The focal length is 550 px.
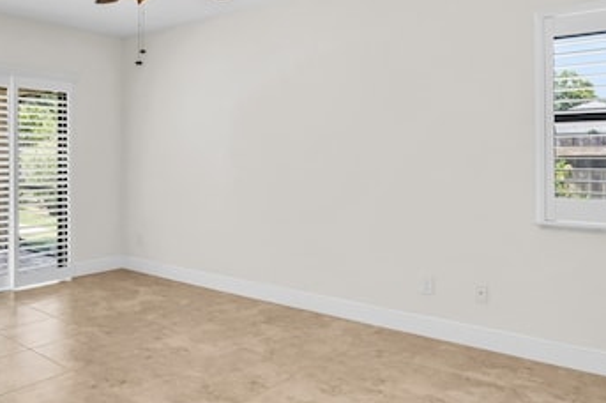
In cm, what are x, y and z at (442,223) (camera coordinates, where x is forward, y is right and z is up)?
(415, 96, -14)

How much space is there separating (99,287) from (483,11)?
4.09 m

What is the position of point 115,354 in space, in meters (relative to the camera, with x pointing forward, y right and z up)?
(3.54, -1.24, -1.01)

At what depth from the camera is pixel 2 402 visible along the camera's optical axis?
108 inches

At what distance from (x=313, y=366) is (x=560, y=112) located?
2.21m

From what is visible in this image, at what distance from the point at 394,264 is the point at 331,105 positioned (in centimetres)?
135

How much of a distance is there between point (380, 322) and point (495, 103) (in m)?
1.81

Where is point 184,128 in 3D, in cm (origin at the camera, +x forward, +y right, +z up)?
(554, -124, 77)

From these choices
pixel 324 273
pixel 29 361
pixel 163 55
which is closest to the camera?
pixel 29 361

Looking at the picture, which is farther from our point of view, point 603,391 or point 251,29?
point 251,29

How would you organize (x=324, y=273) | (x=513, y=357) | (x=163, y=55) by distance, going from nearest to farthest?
(x=513, y=357)
(x=324, y=273)
(x=163, y=55)

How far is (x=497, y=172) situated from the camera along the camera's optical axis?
393 centimetres

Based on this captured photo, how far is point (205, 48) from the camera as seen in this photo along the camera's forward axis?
5282mm

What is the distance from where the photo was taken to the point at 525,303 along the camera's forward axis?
3.91 m

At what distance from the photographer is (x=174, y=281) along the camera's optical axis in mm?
5589

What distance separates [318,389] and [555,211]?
186cm

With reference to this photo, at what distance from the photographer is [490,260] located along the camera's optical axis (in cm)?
400

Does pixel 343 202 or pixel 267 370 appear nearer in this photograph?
pixel 267 370

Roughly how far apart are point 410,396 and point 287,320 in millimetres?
1443

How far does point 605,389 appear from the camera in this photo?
3507 mm

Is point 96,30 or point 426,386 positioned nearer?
point 426,386

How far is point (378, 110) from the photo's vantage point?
14.2 feet

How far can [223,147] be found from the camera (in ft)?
17.3
